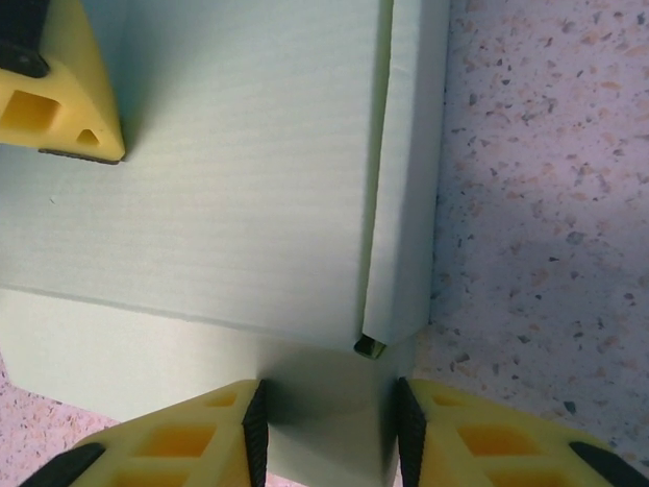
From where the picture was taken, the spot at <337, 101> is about 0.08 m away.
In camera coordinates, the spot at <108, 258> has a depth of 0.11 m.
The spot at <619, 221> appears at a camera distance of 0.09 m.
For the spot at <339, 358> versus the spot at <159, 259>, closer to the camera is the spot at <339, 358>.
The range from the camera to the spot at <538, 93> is 0.10 m.
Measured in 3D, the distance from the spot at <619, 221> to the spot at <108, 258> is 0.13 m.
